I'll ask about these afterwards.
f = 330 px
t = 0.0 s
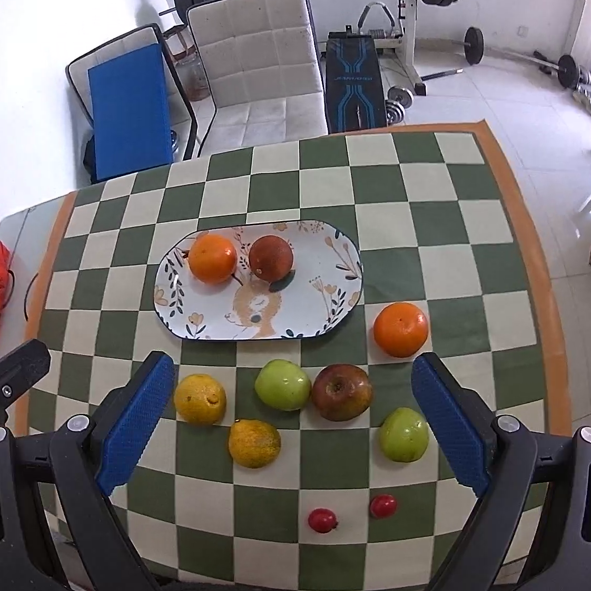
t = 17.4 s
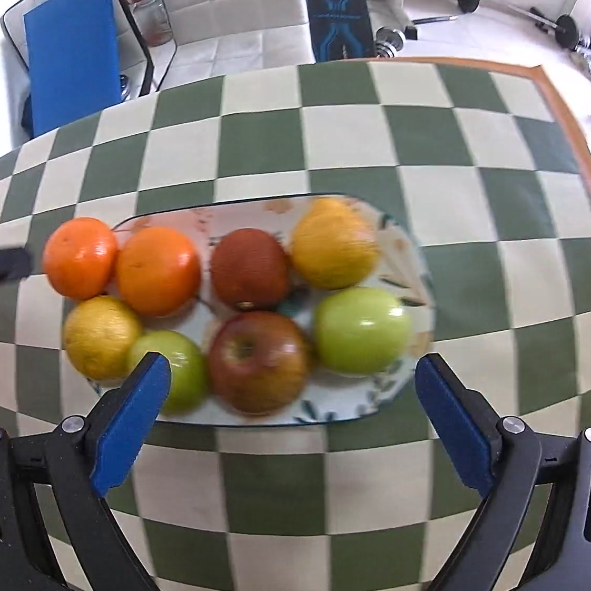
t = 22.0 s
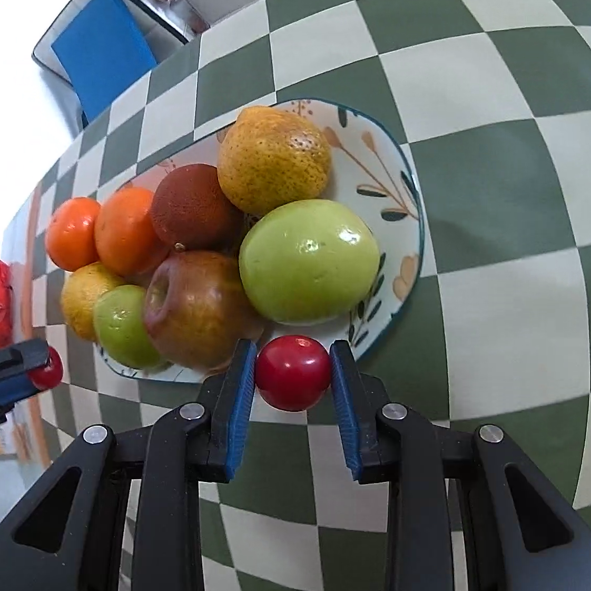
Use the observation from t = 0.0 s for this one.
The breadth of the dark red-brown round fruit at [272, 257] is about five centimetres.
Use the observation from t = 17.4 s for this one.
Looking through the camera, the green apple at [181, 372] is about seventeen centimetres away.
